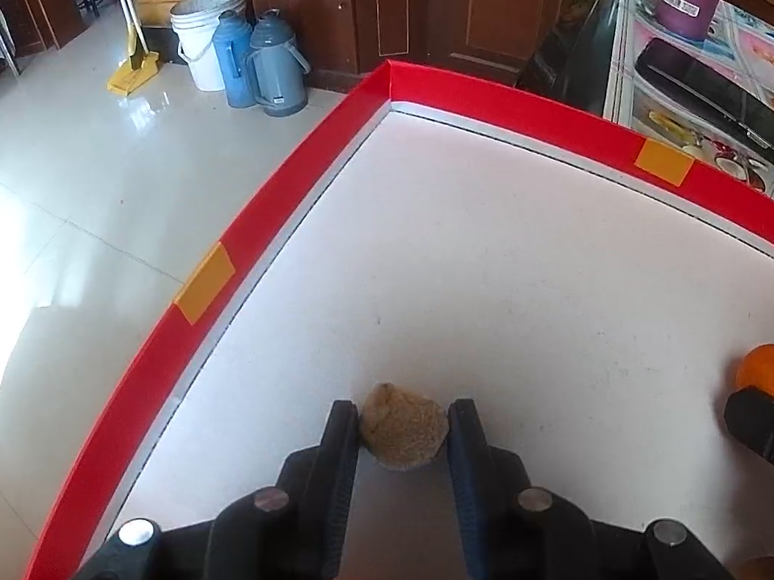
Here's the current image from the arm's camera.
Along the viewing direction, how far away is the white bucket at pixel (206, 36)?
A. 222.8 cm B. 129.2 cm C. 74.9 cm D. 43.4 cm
B
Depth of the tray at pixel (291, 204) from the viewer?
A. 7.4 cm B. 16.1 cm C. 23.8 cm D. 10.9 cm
B
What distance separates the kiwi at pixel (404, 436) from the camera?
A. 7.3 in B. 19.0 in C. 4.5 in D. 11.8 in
C
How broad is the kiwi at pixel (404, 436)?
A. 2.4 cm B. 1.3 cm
A
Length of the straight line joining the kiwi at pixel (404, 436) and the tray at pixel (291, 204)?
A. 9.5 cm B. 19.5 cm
A
